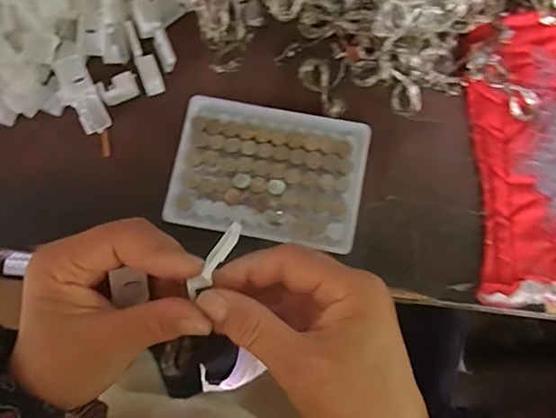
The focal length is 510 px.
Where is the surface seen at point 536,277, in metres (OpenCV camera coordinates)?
(0.174, 0.046, 0.344)

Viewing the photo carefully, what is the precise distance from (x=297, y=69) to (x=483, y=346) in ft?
2.725

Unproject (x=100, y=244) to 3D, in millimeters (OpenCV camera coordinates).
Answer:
(-87, 17, 251)

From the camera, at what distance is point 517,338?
3.215 feet

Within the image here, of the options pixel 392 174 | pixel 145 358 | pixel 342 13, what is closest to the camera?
pixel 342 13

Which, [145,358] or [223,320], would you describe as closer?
[223,320]

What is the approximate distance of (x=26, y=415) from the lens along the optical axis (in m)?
0.256

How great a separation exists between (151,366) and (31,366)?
21.4 cm

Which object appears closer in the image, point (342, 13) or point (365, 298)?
point (365, 298)

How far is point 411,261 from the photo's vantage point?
0.355m

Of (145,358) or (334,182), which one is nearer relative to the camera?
(334,182)

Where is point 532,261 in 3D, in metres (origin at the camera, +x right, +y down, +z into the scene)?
(0.171, 0.035, 0.345)

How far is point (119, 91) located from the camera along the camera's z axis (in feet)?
1.222

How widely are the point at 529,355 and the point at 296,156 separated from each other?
31.87 inches

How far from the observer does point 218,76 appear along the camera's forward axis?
1.266 ft

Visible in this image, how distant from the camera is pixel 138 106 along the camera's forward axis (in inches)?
15.08

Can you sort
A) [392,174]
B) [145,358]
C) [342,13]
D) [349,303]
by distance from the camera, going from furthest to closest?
[145,358] > [392,174] > [342,13] > [349,303]

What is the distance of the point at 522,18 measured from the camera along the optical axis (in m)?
0.377

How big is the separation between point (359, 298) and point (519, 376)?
33.75 inches

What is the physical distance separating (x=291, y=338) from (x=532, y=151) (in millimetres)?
235

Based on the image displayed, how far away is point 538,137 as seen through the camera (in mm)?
363

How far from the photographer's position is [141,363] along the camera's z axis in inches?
17.96
